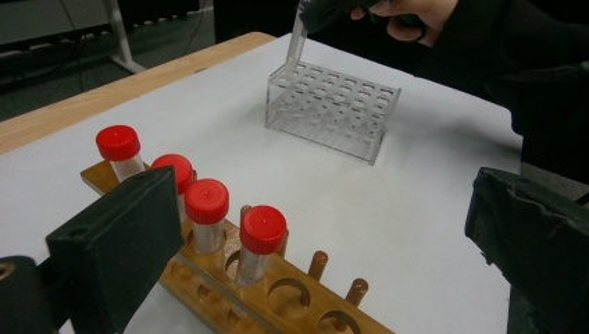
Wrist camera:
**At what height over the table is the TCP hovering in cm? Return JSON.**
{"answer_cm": 16.3}

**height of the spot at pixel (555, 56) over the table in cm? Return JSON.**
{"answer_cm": 14.7}

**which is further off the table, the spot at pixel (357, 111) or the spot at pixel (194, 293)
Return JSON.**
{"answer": "spot at pixel (357, 111)"}

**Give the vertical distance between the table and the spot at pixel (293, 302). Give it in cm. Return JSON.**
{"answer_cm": 1.5}

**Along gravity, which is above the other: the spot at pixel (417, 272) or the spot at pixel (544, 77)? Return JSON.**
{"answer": "spot at pixel (544, 77)"}

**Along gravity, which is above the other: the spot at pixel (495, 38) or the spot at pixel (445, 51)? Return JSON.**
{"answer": "spot at pixel (495, 38)"}

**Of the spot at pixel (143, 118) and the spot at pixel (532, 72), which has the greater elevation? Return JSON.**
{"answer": "spot at pixel (532, 72)"}

